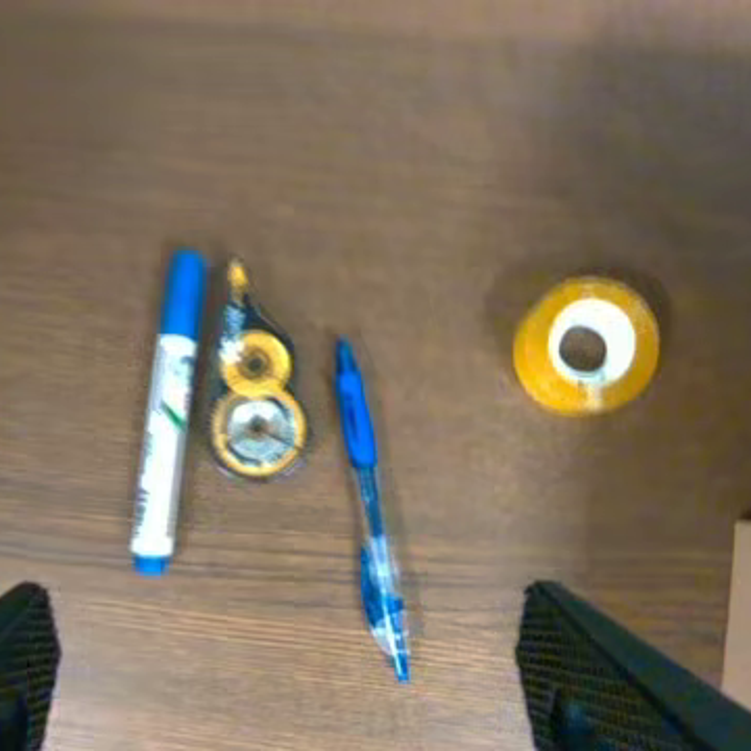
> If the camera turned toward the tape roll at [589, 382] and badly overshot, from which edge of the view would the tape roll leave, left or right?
left
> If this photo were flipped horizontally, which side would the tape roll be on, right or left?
left
